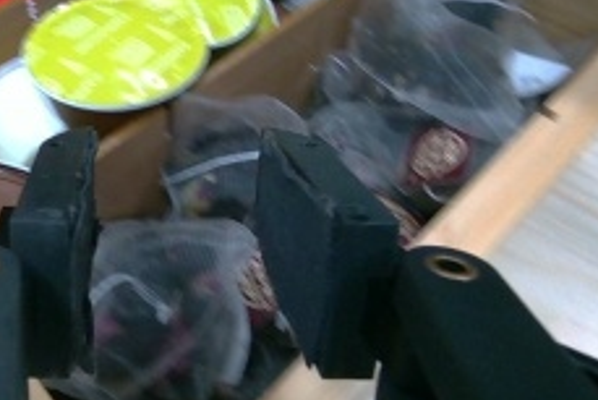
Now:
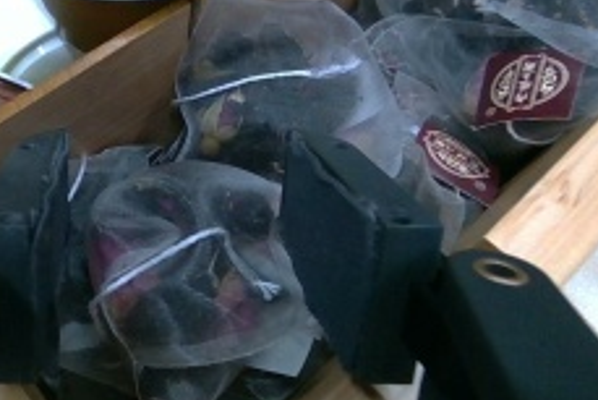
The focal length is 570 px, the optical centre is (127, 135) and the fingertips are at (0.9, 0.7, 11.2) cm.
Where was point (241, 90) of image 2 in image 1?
[213, 172]
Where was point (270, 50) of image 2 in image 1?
[233, 140]
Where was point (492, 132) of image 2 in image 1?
[416, 193]
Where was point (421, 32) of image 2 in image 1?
[358, 116]
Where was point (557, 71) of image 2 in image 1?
[458, 145]
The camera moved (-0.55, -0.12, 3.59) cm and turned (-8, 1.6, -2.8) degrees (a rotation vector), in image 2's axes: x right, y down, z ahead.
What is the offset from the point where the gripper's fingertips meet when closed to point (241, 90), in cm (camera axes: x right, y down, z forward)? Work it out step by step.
Same point in image 1: (213, 172)
Lens distortion: small
Without the rotation = (213, 172) rotated by (8, -1.6, 2.8) degrees = (197, 96)
Shift in x = 197 - 241 = -44 px
Pixels from centre = 197 - 127 = 70 px
Depth = (focal length * move right - pixels from centre * move ahead) / shift = (570 * (-0.55) - 70 * 3.59) / (-44) = (-313.5 - 251.3) / (-44) = -564.8 / (-44) = 12.8 cm
Right of the camera = (x - centre x) * depth / focal length = (241 - 127) * 12.8 / 570 = 2.6 cm
Down from the camera = (y - centre y) * depth / focal length = (90 - 135) * 12.8 / 570 = -1.0 cm
Offset = (right, down, depth) - fingertips = (2.6, -1.0, 12.8) - (0.9, 0.7, 11.2) = (1.7, -1.7, 1.6) cm
Would closing now pinch that exact spot? no
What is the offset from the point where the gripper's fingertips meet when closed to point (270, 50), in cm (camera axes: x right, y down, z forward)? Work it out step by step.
Same point in image 1: (233, 140)
Lens distortion: small
Without the rotation = (233, 140) rotated by (8, -1.6, 2.8) degrees = (219, 65)
Shift in x = 219 - 270 = -51 px
Pixels from centre = 219 - 127 = 92 px
Depth = (focal length * move right - pixels from centre * move ahead) / shift = (570 * (-0.55) - 92 * 3.59) / (-51) = (-313.5 - 330.28) / (-51) = -643.78 / (-51) = 12.6 cm
Right of the camera = (x - centre x) * depth / focal length = (270 - 127) * 12.6 / 570 = 3.2 cm
Down from the camera = (y - centre y) * depth / focal length = (50 - 135) * 12.6 / 570 = -1.9 cm
Offset = (right, down, depth) - fingertips = (3.2, -1.9, 12.6) - (0.9, 0.7, 11.2) = (2.3, -2.6, 1.4) cm
Would closing now pinch that exact spot? no
